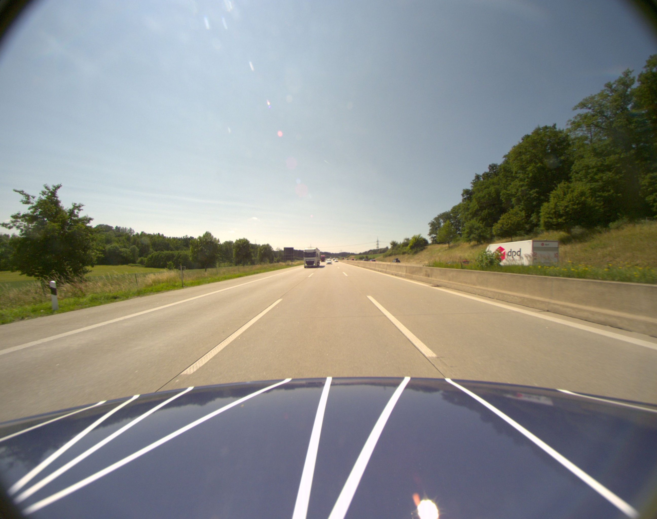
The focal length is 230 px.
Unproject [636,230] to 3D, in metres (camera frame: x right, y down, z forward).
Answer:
(38.51, -3.95, 29.00)

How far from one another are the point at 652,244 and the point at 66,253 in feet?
178

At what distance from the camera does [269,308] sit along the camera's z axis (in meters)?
8.20

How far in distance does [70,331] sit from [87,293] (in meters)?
9.31

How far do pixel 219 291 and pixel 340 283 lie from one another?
7472mm

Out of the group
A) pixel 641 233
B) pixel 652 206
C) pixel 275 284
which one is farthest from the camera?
pixel 652 206

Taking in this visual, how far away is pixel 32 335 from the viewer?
18.8 feet

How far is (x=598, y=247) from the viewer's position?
28489 mm

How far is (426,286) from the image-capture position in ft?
41.5

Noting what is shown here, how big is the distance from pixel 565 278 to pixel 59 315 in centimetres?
1537

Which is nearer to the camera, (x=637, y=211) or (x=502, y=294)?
(x=502, y=294)

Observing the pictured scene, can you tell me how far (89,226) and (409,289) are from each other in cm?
2588

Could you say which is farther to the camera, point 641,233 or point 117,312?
point 641,233

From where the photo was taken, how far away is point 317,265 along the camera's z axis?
44.6 meters

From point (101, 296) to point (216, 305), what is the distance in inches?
288

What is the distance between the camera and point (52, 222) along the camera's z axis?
1823cm

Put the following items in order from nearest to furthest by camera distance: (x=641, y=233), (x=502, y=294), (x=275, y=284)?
1. (x=502, y=294)
2. (x=275, y=284)
3. (x=641, y=233)

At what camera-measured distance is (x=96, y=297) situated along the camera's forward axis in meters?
11.1

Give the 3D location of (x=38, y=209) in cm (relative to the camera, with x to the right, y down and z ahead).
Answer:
(-2285, -413, 1812)

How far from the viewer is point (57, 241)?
18.8 meters

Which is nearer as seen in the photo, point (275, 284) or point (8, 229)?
point (275, 284)

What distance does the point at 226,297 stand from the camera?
35.5 ft

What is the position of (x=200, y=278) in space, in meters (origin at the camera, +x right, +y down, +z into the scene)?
(-12.65, 1.60, 22.66)
